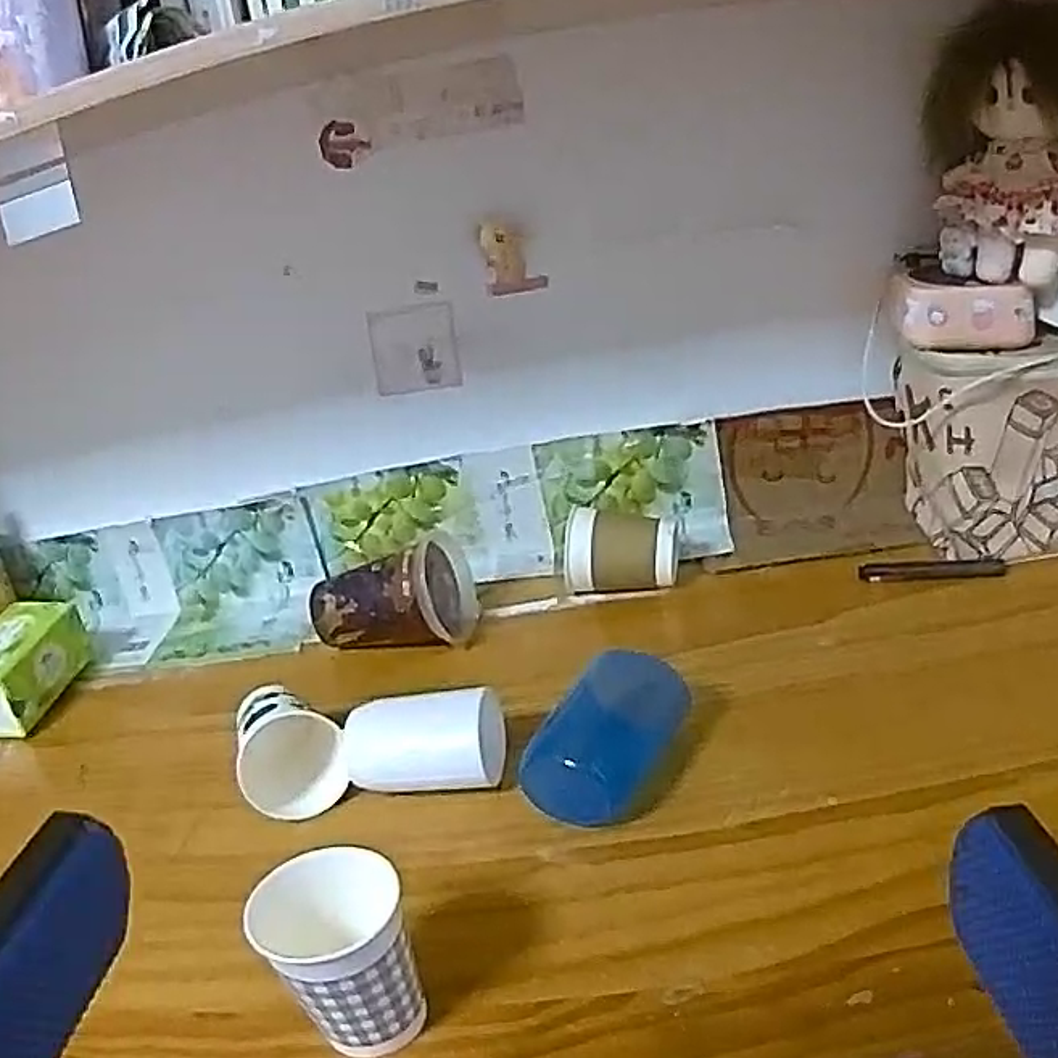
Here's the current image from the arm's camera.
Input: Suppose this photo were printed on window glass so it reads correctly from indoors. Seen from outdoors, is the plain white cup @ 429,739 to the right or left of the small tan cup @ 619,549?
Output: right
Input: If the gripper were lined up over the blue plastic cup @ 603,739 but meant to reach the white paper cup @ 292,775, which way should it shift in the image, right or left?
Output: left
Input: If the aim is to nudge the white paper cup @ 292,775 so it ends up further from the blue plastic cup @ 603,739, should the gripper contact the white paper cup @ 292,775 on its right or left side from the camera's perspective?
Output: right
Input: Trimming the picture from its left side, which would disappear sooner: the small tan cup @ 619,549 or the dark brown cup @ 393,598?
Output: the dark brown cup
